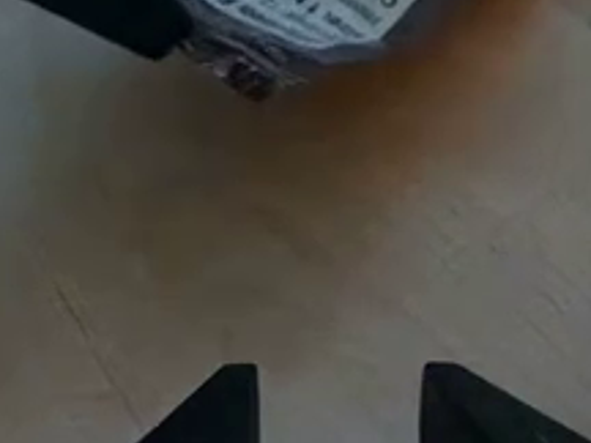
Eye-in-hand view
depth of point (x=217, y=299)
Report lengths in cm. 15.1 cm
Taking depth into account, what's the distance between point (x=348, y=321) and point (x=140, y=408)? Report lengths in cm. 3.7 cm
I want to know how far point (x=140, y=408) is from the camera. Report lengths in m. 0.146 m
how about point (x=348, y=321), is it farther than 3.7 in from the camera yes
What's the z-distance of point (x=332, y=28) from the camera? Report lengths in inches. 5.8 in
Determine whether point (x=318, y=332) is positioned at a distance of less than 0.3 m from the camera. yes
